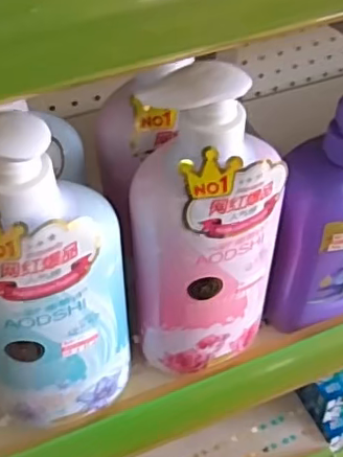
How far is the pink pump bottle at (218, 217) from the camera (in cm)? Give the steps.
Edge pixels: (207, 61), (207, 368)
Real size ≈ 18.5 cm
Size in the image = 368 - 61 = 307 px
Focal length ≈ 620 px
Distance from the camera = focal length × real size / size in the image = 620 × 18.5 / 307 = 37.4 cm
